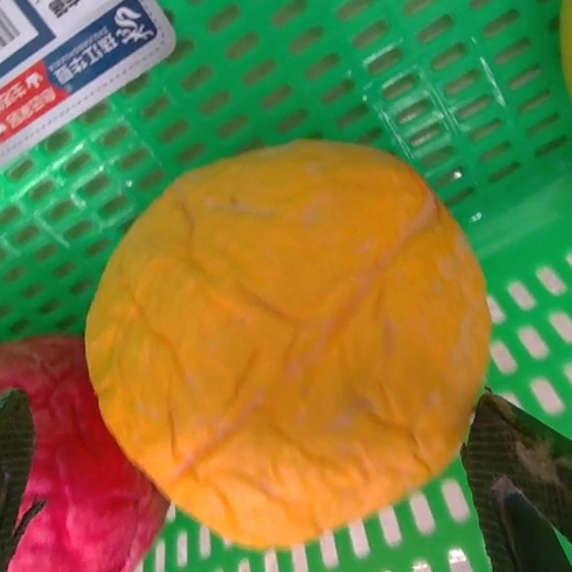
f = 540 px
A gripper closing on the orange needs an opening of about 0.069 m.
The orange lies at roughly 0.079 m from the camera.
